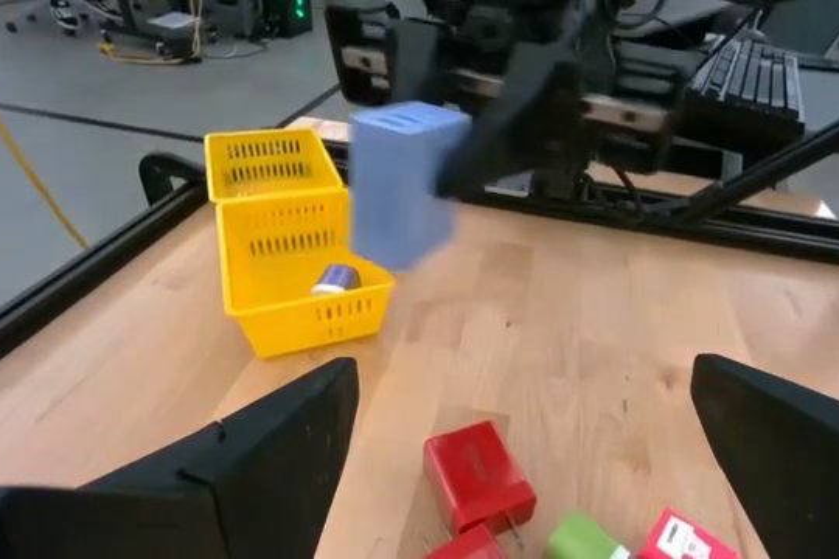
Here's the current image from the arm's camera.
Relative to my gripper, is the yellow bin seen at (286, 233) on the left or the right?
Pretty sure it's left.

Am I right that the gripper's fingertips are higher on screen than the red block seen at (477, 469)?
Yes.

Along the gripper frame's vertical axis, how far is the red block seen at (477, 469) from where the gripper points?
It's 0.136 metres down.

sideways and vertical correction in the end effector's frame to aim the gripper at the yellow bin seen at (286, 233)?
Shift 0.182 metres left and 0.056 metres down.

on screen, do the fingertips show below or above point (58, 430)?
The fingertips appear above point (58, 430) in the photo.

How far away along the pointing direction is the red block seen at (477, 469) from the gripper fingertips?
0.130 metres ahead.

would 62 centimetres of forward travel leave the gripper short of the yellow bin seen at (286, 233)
No

